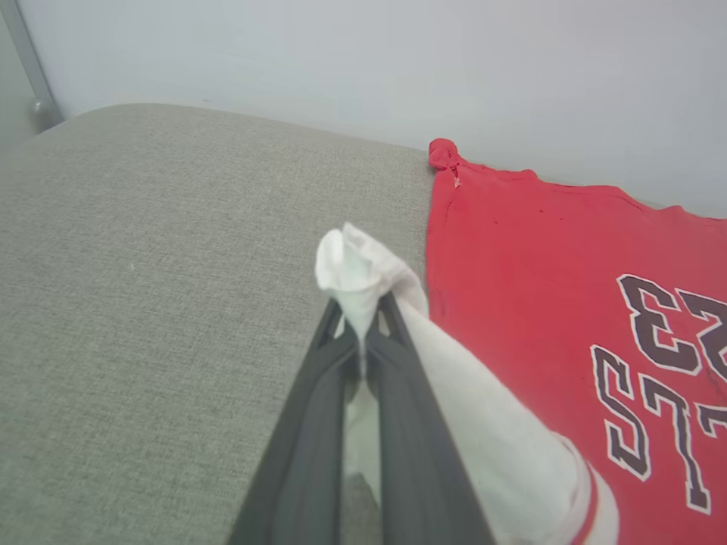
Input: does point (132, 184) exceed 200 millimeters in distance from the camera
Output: Yes
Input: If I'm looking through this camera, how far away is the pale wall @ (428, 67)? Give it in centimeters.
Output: That's 50.6 centimeters.
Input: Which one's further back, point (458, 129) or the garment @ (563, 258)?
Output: Point (458, 129), it's more distant.
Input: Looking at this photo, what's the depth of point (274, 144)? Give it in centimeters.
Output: Maybe 36.3 centimeters.
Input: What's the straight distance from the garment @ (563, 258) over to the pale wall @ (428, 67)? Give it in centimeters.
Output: About 36.2 centimeters, straight-line.
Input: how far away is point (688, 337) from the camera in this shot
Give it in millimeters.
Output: Its depth is about 241 millimeters.
